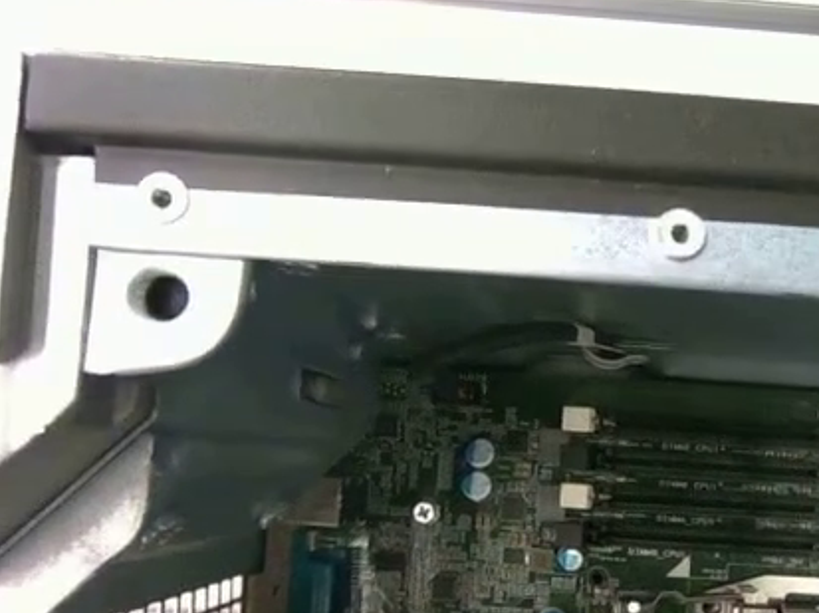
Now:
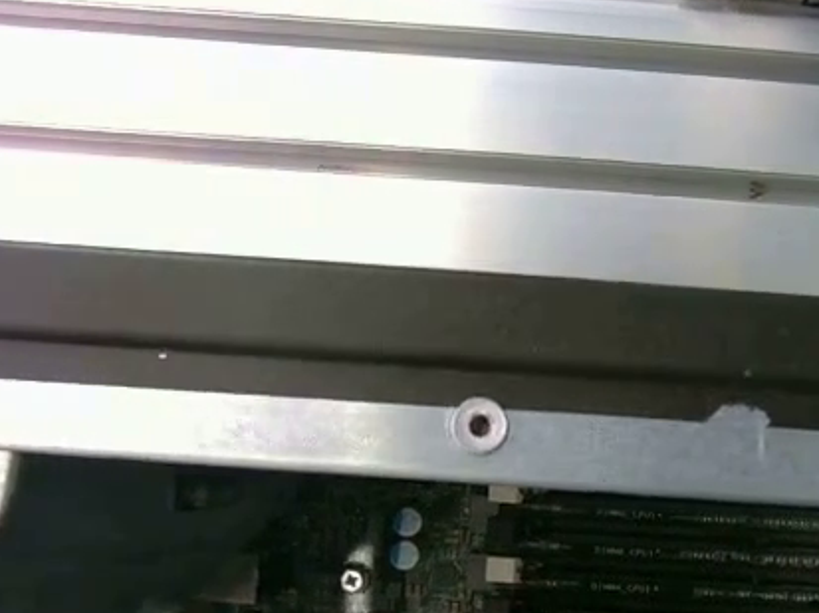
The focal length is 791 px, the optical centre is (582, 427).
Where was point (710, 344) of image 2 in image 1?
out of view
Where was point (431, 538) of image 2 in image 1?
[500, 471]
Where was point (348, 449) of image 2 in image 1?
[560, 256]
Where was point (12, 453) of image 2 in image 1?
[246, 263]
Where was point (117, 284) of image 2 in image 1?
[350, 102]
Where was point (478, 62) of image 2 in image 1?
[539, 16]
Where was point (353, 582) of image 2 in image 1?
[425, 514]
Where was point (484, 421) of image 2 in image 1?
[685, 230]
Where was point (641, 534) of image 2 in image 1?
[705, 467]
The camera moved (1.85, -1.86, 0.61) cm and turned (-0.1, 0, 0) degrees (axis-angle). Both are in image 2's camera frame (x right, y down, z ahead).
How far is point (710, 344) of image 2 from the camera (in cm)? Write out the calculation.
In image 1: out of view, so can't triangulate
Estimated depth ≈ 6.9 cm
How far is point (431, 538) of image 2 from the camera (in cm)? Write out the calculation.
In image 1: (500, 471)
Lens distortion: small
With the camera's turn undone = (500, 471) rotated by (0.1, 0, 0) degrees = (500, 470)
Shift in x = 500 − 431 = 69 px
Pixels from centre = 500 − 582 = -82 px
Depth = (focal length × move right − pixels from centre × move ahead) ÷ shift = (791 × 1.85 − (-82) × 0.61) ÷ 69 = (1463.35 − (-50.02)) ÷ 69 = 1513.37 ÷ 69 = 21.9 cm
